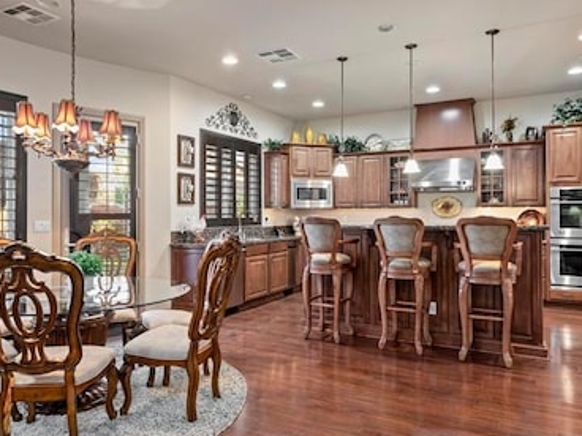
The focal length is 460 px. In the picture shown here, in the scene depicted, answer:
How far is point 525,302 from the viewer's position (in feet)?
13.5

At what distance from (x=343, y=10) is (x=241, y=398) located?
3143mm

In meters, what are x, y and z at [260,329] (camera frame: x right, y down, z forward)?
(-0.34, 1.21, 5.02)

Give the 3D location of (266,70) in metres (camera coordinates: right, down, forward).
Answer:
(-0.30, -1.79, 5.49)

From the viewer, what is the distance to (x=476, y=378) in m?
3.54

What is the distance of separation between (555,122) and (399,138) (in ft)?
7.61

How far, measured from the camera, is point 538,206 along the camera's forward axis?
259 inches

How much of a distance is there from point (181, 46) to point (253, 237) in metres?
3.19

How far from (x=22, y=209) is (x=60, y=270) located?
278cm

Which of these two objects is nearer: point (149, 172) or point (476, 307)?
point (476, 307)

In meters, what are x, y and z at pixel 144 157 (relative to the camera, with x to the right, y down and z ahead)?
(-1.73, -0.72, 5.39)

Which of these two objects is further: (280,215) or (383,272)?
(280,215)

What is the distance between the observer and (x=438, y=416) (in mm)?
2881

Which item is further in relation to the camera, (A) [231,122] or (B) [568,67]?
(A) [231,122]

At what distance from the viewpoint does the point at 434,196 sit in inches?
294

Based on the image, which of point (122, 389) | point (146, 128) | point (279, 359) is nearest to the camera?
point (122, 389)

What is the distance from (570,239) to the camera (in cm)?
600

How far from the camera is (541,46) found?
15.6 ft

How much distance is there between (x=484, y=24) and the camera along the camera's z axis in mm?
4157

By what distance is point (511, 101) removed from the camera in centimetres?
699

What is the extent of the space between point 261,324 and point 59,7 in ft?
12.0

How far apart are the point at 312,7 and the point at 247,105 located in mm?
3583

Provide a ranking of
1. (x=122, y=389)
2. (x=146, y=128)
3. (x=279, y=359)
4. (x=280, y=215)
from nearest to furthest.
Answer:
(x=122, y=389) → (x=279, y=359) → (x=146, y=128) → (x=280, y=215)
